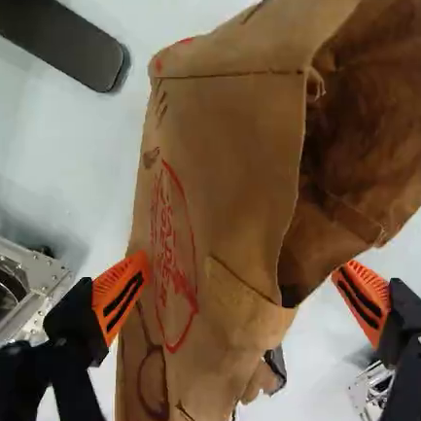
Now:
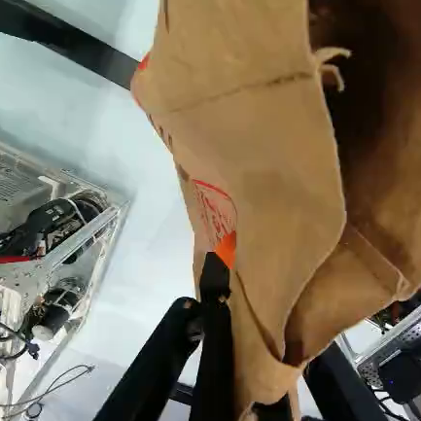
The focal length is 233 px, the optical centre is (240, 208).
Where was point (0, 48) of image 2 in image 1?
out of view
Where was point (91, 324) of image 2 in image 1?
hidden
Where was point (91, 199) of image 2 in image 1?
[4, 271]
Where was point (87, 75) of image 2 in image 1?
[3, 48]
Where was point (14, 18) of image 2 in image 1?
out of view
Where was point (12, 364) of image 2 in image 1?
out of view
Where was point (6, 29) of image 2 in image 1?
out of view
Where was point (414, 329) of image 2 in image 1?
out of view
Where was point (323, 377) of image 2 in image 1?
on the gripper
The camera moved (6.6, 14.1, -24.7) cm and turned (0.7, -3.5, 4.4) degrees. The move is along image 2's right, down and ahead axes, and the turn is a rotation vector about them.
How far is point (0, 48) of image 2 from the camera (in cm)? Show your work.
Same point in image 1: out of view, so can't triangulate
Depth by eye ≈ 53.3 cm
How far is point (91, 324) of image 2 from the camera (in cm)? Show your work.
Same point in image 1: hidden, so can't triangulate
Depth by eye ≈ 89.1 cm
